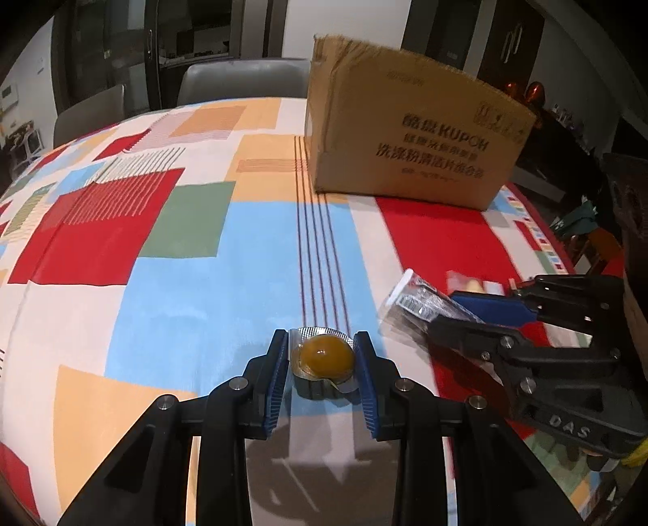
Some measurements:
<question>For this photo, is the small jelly cup at 324,357 or the cardboard box at 409,129 closer to the camera?</question>
<answer>The small jelly cup.</answer>
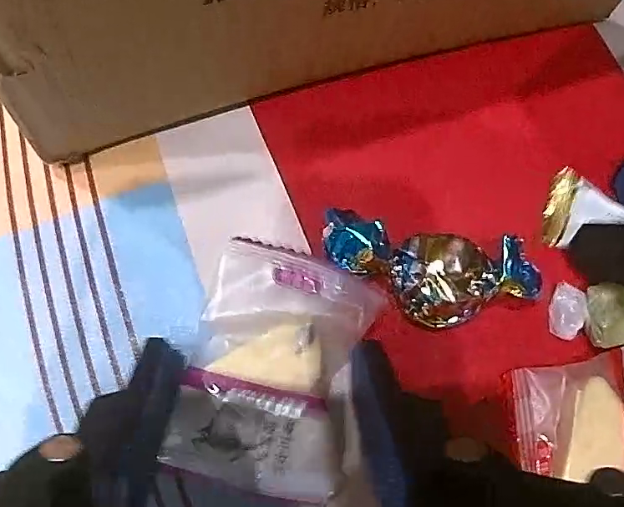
<question>For this photo, is pixel 557,65 or the blue-and-gold candy at 432,278 closer to the camera?</question>
<answer>The blue-and-gold candy at 432,278.</answer>
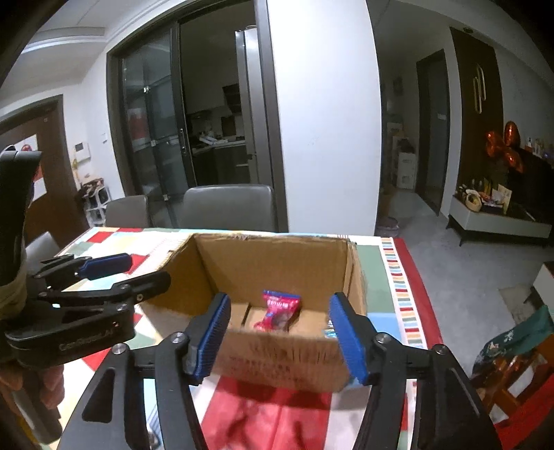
<question>For this photo, is pixel 430,278 or pixel 291,412 closer to the camera?</question>
<answer>Pixel 291,412.</answer>
